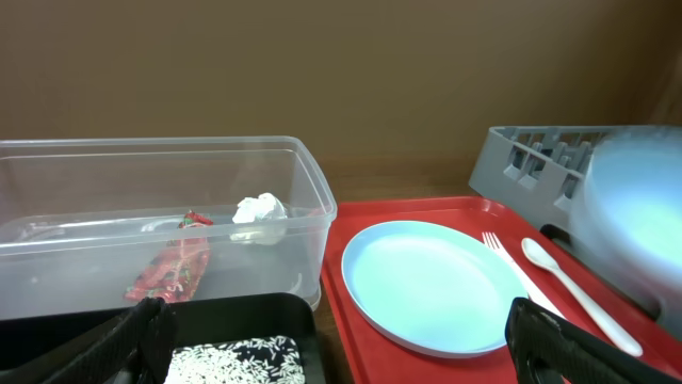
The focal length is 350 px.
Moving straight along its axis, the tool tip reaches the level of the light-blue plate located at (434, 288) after 20 cm.
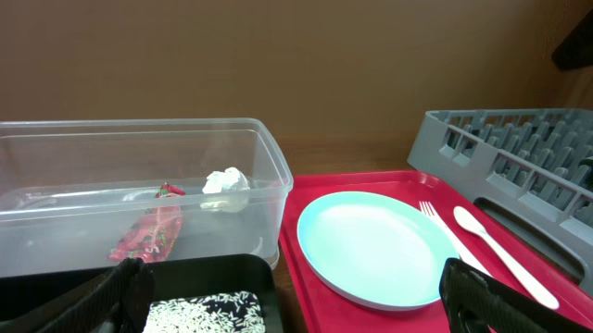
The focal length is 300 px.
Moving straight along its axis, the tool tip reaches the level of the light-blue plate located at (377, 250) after 20 cm.
